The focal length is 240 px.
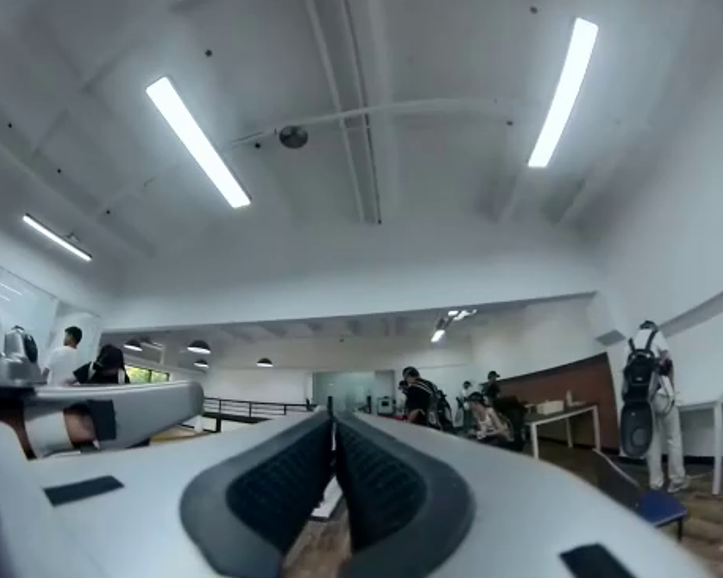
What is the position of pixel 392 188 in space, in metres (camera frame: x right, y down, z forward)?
(0.386, -1.214, 2.773)

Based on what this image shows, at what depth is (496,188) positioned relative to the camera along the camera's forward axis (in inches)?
114.68

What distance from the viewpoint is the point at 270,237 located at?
350.0cm

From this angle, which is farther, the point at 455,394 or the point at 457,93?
the point at 455,394

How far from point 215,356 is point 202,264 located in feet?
14.91

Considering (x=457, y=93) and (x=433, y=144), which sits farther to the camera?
(x=433, y=144)

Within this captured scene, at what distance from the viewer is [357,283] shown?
9.914ft

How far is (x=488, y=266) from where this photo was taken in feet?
9.52

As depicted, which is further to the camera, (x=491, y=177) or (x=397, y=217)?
(x=397, y=217)

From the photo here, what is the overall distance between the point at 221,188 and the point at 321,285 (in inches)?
65.78

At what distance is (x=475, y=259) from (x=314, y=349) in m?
5.09

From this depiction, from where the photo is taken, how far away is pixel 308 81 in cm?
173.0

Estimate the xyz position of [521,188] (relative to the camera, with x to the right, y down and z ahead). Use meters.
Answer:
(1.977, -1.218, 2.548)

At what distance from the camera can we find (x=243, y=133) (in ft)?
6.97

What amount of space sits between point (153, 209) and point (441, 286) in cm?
447.4

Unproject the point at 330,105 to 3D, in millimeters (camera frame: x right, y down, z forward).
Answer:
(-263, -1789, 1967)

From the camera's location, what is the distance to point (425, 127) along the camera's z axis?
2.20 m

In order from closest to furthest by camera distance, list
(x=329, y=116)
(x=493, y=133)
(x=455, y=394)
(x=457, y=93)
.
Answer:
1. (x=329, y=116)
2. (x=457, y=93)
3. (x=493, y=133)
4. (x=455, y=394)

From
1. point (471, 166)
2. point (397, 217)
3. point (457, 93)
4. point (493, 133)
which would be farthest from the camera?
point (397, 217)

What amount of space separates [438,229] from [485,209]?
0.85 metres

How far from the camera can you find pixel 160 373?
5610mm

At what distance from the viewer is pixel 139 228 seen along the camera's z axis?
10.559 ft

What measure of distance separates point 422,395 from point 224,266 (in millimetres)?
3438
